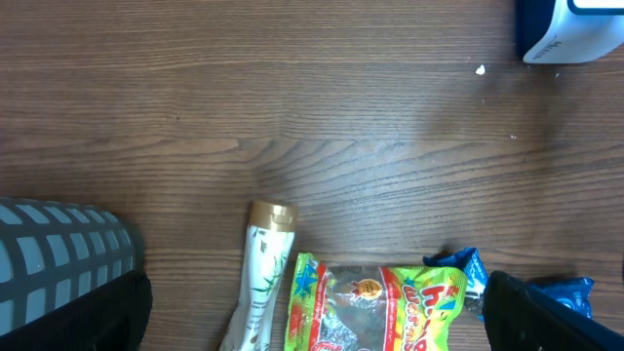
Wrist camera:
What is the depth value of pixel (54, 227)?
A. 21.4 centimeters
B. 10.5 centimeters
A.
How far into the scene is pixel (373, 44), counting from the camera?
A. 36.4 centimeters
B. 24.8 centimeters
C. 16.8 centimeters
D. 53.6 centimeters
A.
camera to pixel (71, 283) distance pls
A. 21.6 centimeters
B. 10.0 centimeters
A.
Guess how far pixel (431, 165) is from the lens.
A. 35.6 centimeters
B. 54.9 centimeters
A.
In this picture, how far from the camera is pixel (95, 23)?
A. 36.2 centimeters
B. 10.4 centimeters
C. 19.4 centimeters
A.
